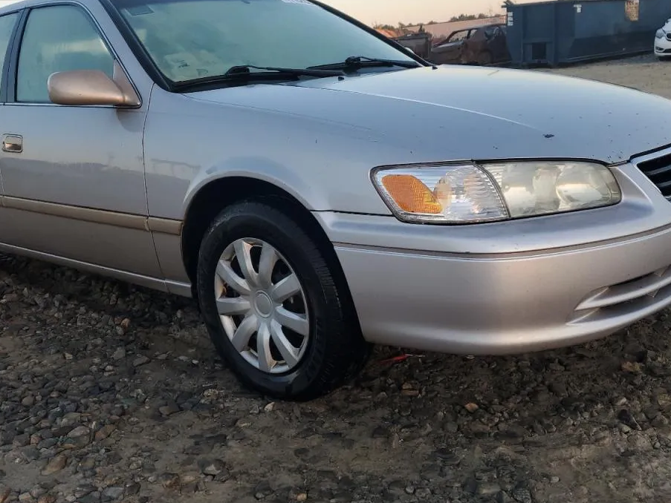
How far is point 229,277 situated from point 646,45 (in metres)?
23.4

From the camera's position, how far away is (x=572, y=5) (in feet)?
66.9

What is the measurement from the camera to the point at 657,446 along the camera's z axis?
7.86ft

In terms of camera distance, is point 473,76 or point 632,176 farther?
point 473,76

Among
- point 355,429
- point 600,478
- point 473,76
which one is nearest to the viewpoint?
point 600,478

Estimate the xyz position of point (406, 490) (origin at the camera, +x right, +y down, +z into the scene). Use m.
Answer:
(0.20, 0.68, 2.27)

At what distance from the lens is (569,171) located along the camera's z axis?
7.87 ft

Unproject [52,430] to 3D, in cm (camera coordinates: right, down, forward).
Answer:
(-100, 63, 276)

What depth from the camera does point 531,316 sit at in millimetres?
2312

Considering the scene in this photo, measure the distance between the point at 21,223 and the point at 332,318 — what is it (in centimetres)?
197

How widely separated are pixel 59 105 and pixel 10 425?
1.42 m

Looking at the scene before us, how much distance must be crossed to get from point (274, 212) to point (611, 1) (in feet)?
70.0

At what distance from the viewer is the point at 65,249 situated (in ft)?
11.9

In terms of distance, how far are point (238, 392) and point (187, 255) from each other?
565 millimetres

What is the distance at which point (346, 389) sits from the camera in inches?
116

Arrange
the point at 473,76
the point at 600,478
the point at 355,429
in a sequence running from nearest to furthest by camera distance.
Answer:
the point at 600,478 < the point at 355,429 < the point at 473,76

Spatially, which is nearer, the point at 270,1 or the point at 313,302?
the point at 313,302

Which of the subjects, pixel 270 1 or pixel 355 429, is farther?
pixel 270 1

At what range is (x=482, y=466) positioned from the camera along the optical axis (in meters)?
2.37

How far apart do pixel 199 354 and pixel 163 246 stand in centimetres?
54

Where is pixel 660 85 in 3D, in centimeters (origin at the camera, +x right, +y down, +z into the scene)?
(558, -286, 1401)

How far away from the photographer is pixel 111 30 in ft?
10.8

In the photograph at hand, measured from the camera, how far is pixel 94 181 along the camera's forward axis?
10.6 feet
